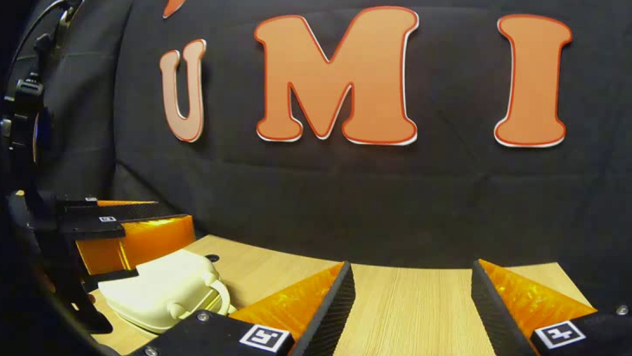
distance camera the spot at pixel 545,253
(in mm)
Close to 455 millimeters.
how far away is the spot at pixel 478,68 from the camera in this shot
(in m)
Approximately 0.368 meters.
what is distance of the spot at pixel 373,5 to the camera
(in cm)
Approximately 40.0 centimeters.
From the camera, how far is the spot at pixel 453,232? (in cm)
It's about 52.1 centimeters away.
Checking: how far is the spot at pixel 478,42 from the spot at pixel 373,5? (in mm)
About 203 millimeters.
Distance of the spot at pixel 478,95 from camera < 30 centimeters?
no
